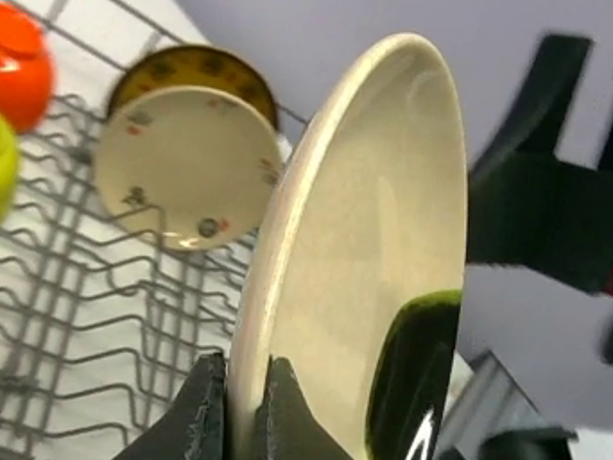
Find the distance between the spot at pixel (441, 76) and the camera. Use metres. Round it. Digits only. 0.19
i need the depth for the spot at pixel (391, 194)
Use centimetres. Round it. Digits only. 20
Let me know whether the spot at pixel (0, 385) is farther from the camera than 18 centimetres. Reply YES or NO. YES
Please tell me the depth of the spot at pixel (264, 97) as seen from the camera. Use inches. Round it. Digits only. 24
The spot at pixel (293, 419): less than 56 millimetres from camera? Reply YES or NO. NO
